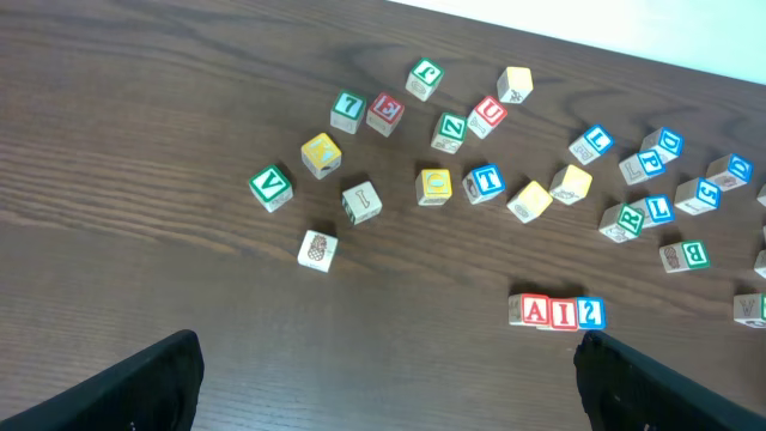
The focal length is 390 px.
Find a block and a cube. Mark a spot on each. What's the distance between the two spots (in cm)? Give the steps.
Block: pixel (269, 184), depth ≈ 37.3 cm
Cube: pixel (360, 201), depth ≈ 38.3 cm
Offset in the image plane ≈ 8.8 cm
Depth offset = 38.3 - 37.3 = 1.0 cm
Straight-line distance = √(offset in the image plane² + depth offset²) = √(8.8² + 1.0²) = 8.9 cm
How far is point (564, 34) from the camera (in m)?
0.521
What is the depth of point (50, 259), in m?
0.353
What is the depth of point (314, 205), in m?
0.406
